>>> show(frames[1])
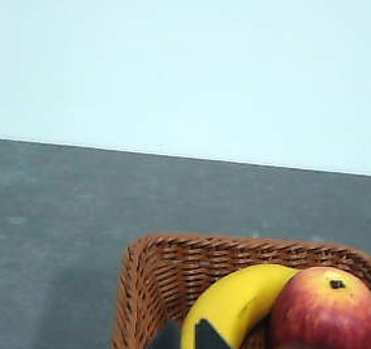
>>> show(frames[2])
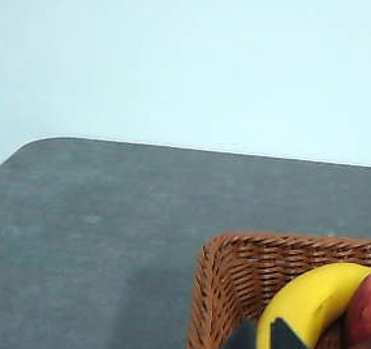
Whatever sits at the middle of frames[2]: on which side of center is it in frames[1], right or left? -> Left
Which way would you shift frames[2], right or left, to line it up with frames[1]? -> Left
